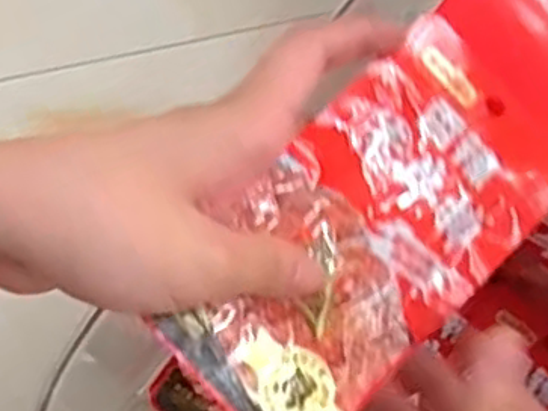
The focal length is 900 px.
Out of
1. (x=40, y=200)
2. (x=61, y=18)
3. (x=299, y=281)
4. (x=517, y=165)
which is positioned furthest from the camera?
(x=61, y=18)

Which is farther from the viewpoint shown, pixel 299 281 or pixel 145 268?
pixel 299 281

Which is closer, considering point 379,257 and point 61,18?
point 379,257

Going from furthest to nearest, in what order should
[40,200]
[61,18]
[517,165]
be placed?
[61,18] > [517,165] > [40,200]

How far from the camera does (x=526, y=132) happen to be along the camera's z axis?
0.315 metres

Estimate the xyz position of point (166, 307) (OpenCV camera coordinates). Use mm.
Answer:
(-30, 28, 248)

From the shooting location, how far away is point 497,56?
12.71 inches

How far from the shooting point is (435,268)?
30.0 centimetres

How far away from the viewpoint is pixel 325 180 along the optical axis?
0.980 feet

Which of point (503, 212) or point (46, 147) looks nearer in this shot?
point (46, 147)

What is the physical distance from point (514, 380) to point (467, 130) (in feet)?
0.285

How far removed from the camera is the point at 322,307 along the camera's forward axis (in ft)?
0.962

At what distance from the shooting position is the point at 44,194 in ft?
0.754

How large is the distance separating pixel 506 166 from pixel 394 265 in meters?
0.054

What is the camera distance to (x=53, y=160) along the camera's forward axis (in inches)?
9.28

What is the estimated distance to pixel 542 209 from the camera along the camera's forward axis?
1.014 ft

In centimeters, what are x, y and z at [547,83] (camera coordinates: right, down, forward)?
(9.9, -4.4, 32.4)

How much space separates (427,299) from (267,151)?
8.3 cm

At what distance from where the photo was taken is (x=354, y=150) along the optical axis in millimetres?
300

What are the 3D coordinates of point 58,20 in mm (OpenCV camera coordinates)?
(-131, -112, 544)

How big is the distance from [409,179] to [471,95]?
0.038 metres

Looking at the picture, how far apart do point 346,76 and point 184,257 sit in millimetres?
97

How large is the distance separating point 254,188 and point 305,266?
30 millimetres
